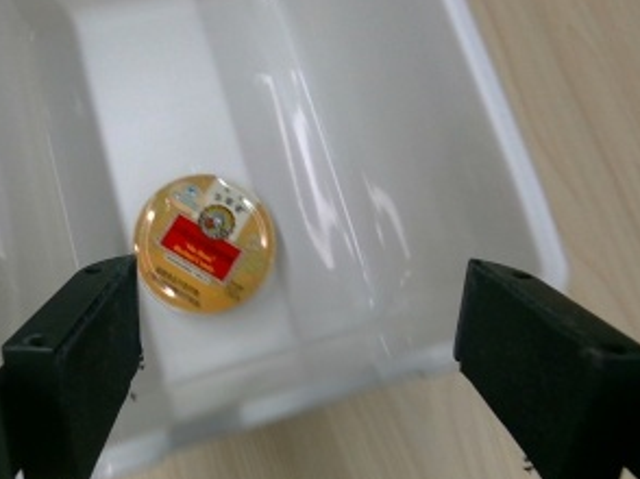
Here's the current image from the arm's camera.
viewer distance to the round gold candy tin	24.3 cm.
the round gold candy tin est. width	7.1 cm.
